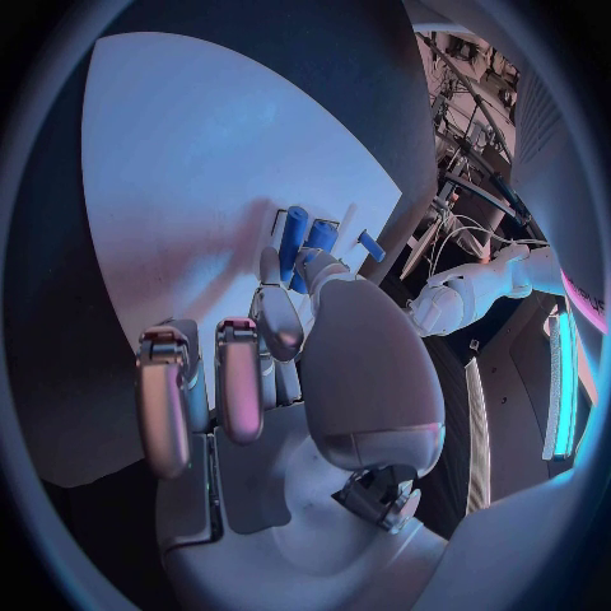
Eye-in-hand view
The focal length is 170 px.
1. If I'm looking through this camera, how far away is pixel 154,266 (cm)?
8.5 cm.
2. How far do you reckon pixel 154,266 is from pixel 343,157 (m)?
0.170 m.
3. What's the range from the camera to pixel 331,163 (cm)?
13.3 cm.
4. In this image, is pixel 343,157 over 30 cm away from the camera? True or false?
False.
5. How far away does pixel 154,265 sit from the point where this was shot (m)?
0.084 m.
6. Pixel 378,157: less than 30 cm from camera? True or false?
True.
